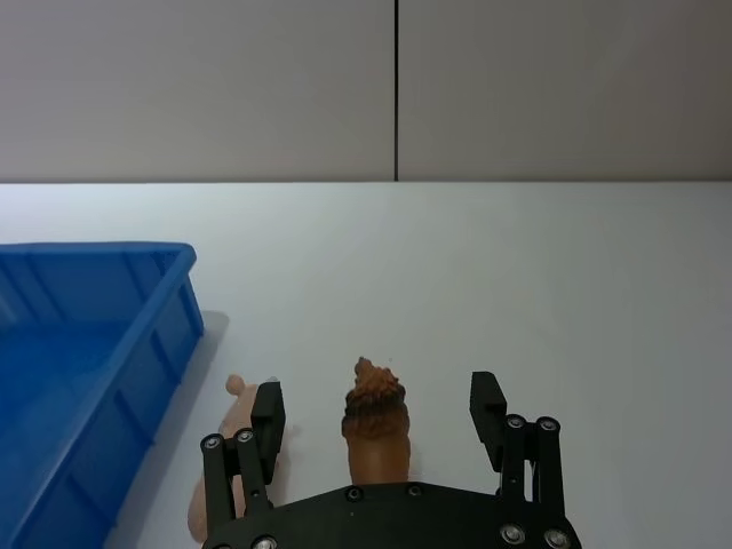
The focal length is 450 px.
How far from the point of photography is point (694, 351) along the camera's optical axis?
1.027 ft

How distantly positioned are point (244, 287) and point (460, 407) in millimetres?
212

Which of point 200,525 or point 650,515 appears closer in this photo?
point 200,525

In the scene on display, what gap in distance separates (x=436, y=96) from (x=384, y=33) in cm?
8.4

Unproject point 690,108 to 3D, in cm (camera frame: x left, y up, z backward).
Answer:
(-33.8, 17.3, -46.2)

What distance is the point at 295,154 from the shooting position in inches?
21.47

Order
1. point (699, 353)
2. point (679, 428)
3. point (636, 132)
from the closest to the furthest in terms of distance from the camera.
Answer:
point (679, 428) → point (699, 353) → point (636, 132)

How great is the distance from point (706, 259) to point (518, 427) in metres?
0.36

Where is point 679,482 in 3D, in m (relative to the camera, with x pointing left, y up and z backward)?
(-0.171, -0.112, -0.242)

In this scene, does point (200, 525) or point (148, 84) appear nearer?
point (200, 525)

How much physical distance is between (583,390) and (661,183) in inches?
13.21

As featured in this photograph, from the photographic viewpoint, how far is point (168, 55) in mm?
485

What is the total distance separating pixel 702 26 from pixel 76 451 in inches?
23.07

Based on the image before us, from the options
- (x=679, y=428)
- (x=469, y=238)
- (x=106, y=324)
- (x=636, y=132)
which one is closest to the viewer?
(x=679, y=428)

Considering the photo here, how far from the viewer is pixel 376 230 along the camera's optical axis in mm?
460

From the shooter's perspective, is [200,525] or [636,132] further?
[636,132]

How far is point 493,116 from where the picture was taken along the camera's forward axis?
1.620 feet

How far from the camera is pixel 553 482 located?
13.2 cm

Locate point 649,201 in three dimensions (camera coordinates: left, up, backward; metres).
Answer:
(-0.302, 0.078, -0.473)

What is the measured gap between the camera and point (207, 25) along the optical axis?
465 millimetres

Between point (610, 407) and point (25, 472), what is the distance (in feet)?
1.17

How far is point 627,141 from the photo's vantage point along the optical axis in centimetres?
49.3

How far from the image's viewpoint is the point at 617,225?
443mm
